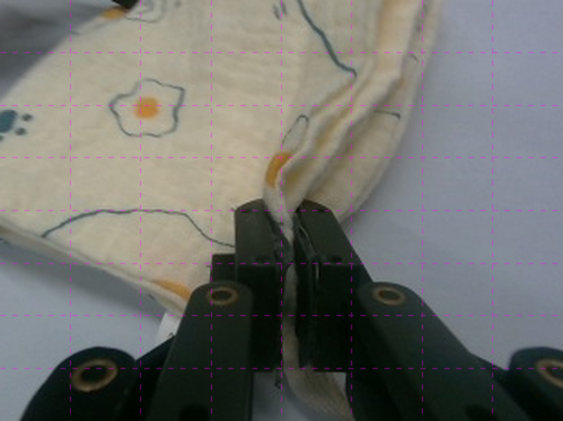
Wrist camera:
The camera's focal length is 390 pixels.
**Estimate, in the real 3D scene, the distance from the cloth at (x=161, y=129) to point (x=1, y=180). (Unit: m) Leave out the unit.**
0.063

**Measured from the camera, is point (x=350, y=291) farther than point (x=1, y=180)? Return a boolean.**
False

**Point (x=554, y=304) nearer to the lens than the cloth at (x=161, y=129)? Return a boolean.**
True

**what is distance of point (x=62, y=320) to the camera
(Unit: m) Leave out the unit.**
0.129

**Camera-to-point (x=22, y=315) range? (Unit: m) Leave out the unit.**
0.129

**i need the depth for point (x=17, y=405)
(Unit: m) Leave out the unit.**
0.117

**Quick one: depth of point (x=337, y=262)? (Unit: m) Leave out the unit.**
0.076

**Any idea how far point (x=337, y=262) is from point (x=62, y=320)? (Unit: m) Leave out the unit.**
0.105

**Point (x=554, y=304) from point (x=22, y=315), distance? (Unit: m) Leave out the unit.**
0.165

